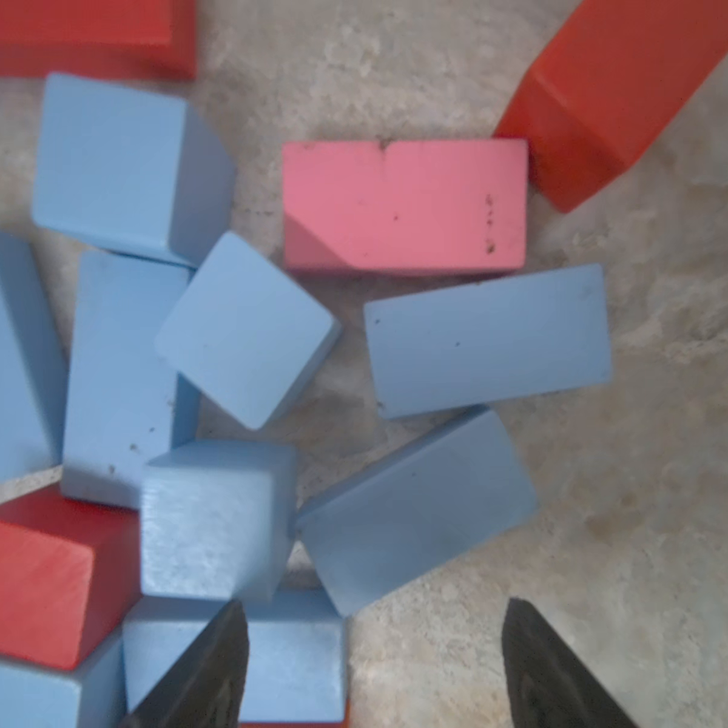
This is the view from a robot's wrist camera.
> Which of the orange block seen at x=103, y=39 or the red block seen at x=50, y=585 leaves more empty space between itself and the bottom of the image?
The orange block
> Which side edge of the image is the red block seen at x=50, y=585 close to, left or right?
Left
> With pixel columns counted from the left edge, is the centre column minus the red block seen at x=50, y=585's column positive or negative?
Positive
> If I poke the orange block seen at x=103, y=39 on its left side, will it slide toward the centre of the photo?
Yes
